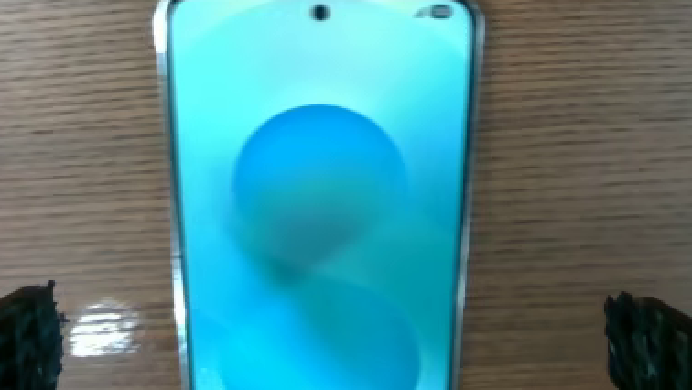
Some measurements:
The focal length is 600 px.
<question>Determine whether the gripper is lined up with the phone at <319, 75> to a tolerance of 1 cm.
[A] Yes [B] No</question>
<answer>B</answer>
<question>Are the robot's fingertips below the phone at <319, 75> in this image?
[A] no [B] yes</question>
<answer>B</answer>
